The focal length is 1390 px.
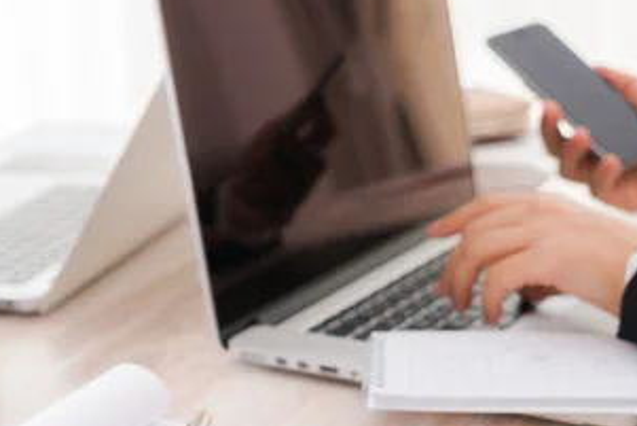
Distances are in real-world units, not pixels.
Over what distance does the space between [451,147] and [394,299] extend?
24cm

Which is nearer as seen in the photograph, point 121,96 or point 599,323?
point 599,323

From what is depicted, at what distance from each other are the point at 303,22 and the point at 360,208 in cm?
16

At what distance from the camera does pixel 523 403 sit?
819 mm

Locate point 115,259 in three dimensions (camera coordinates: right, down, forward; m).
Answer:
(-0.17, 0.04, 1.16)

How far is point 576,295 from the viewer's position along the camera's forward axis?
0.95 meters

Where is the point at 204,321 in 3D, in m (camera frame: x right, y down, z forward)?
(-0.09, 0.08, 1.04)

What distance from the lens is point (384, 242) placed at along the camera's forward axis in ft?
3.67

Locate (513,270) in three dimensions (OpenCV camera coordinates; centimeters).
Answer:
(13, 4, 95)

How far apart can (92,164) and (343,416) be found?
0.70 m

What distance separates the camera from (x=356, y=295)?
1032mm

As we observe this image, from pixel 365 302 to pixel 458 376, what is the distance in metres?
0.18

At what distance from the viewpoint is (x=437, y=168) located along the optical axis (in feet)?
3.94

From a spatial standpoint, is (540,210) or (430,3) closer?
(540,210)

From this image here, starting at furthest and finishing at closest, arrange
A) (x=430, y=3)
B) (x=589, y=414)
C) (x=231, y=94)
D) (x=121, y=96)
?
(x=121, y=96) > (x=430, y=3) > (x=231, y=94) > (x=589, y=414)

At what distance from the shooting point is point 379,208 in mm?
1119

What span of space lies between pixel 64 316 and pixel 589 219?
40 centimetres

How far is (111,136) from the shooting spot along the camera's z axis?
62.5 inches

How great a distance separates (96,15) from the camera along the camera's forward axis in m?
2.79

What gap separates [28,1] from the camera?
275cm

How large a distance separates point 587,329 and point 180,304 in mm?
319

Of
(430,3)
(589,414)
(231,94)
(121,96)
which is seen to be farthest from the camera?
(121,96)
